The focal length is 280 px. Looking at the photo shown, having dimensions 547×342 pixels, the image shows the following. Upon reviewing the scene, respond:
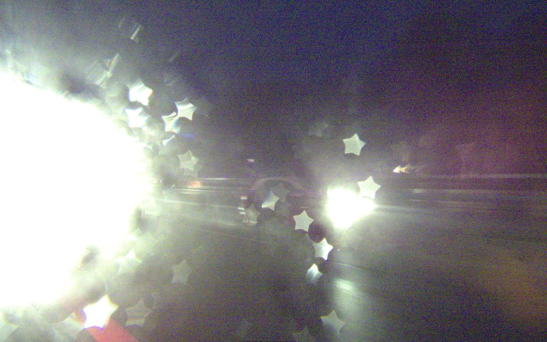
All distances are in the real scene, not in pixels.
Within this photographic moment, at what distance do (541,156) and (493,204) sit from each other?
21.3m

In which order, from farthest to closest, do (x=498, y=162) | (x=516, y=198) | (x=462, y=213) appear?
(x=498, y=162), (x=462, y=213), (x=516, y=198)

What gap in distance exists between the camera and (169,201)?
686 inches

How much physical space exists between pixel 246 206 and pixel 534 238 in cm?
744

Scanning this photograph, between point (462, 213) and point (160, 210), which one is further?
point (160, 210)

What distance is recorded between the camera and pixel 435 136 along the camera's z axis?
39811 millimetres

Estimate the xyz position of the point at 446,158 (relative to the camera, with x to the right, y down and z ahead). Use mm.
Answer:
(17766, -1127, 28508)

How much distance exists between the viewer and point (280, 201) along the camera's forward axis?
760 cm

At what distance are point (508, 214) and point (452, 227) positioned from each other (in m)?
1.33

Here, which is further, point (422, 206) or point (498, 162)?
point (498, 162)

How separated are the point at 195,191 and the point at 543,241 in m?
14.7

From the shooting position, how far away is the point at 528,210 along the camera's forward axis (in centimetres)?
713

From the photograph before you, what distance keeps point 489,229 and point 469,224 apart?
61 cm

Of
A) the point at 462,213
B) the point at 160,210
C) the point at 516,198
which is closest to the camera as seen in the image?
the point at 516,198

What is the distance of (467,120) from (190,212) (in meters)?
32.7

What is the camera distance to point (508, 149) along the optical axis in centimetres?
2312

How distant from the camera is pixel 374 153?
3891cm

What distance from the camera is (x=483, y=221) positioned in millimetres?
7956

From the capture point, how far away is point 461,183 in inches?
392

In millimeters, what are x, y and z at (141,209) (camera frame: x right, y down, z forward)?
(-5923, 1790, 13196)

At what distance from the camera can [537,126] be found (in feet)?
92.6

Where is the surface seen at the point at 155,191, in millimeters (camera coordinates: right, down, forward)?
(-8023, 1504, 20014)

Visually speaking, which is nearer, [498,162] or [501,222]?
[501,222]
